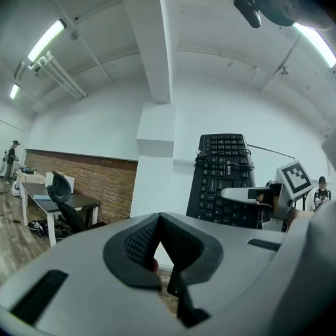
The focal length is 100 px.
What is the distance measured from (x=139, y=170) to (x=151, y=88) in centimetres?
95.1

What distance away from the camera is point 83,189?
1.335m

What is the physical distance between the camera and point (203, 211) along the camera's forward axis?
0.722ft

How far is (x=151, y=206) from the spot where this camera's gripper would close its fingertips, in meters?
1.051

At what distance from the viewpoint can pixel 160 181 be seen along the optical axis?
3.651 ft

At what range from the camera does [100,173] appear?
4.484ft

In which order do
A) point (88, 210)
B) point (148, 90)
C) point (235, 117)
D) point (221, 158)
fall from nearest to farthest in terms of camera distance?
point (221, 158) → point (88, 210) → point (235, 117) → point (148, 90)

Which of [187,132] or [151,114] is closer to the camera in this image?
[151,114]

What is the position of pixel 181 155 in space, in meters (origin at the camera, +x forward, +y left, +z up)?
(1.173, -0.161, 0.152)

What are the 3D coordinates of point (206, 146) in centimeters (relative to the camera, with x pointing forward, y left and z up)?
(29.9, -12.0, 6.6)

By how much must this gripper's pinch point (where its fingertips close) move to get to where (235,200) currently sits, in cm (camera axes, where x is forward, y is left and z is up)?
(7.4, -14.8, -1.8)

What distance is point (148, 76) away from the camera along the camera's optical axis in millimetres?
748

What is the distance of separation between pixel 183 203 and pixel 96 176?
55.32 inches

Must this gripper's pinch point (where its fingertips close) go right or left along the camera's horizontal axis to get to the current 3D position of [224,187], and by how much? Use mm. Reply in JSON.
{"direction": "right", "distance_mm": 142}

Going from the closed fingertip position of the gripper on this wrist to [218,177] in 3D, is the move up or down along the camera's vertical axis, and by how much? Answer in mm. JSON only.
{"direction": "up", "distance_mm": 27}

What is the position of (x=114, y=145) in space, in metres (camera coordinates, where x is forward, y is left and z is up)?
(1.277, 0.764, 0.319)

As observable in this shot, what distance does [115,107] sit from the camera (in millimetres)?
1399

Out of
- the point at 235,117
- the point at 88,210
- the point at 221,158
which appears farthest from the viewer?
the point at 235,117

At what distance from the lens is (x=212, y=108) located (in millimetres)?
1283

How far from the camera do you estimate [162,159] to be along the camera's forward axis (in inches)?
45.41

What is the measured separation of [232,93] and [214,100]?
1.507ft

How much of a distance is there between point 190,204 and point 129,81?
7.891 feet

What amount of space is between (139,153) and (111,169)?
0.603 metres

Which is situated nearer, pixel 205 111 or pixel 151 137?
pixel 151 137

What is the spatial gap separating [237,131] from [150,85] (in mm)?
1255

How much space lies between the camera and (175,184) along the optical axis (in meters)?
1.285

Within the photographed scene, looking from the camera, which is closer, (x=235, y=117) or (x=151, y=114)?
(x=151, y=114)
